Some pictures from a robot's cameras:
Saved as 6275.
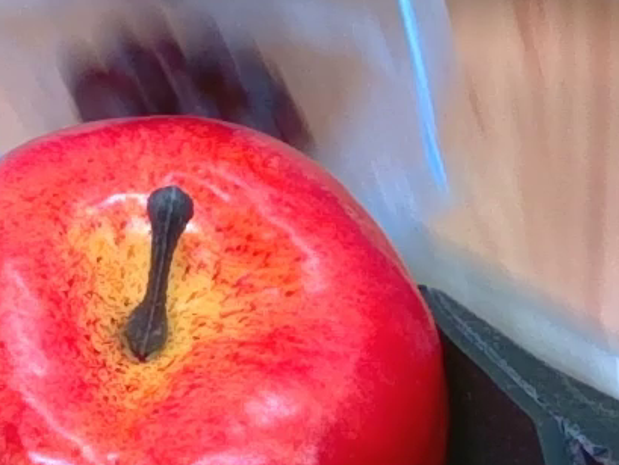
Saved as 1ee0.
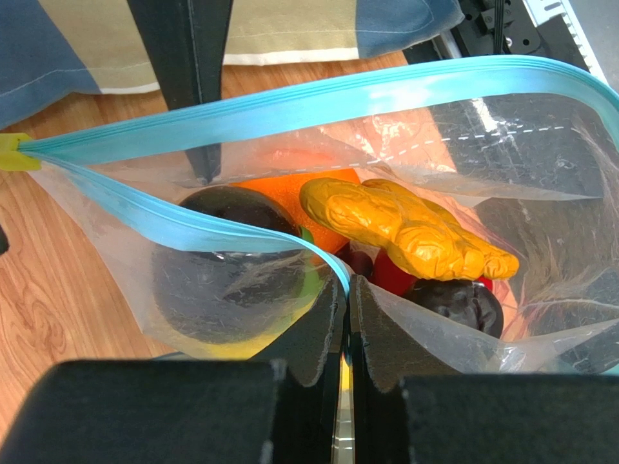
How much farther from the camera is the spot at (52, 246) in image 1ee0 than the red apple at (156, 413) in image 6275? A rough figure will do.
25 centimeters

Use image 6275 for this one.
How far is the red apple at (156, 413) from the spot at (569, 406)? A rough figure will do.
4 centimeters

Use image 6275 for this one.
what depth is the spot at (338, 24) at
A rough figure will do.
53 centimeters

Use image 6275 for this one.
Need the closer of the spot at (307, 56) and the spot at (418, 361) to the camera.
the spot at (418, 361)

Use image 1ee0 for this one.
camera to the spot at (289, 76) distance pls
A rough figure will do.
37 centimeters

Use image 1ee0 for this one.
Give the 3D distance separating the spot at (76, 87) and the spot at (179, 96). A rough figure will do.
23 centimeters

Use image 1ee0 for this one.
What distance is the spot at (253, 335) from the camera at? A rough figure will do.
16 centimeters

